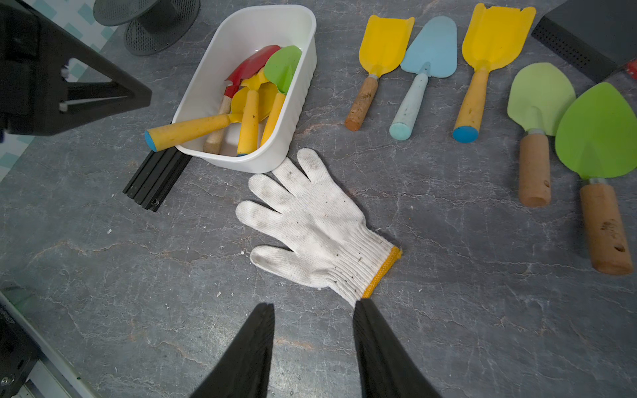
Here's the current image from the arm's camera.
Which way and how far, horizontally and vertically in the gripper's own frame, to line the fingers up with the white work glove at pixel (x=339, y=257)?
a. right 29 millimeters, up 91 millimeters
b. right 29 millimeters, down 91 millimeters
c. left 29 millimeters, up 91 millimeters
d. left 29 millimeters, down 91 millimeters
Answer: b
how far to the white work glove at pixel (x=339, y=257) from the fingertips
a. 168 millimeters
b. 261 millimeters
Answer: a
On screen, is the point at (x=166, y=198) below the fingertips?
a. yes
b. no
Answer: b
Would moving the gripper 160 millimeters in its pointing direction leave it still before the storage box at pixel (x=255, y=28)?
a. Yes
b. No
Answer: a
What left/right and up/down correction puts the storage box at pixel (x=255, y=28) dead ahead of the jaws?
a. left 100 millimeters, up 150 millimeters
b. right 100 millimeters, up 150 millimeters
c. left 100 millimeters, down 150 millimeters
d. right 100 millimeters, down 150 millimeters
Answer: a
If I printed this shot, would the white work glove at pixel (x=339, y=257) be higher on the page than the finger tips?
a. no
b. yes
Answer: b
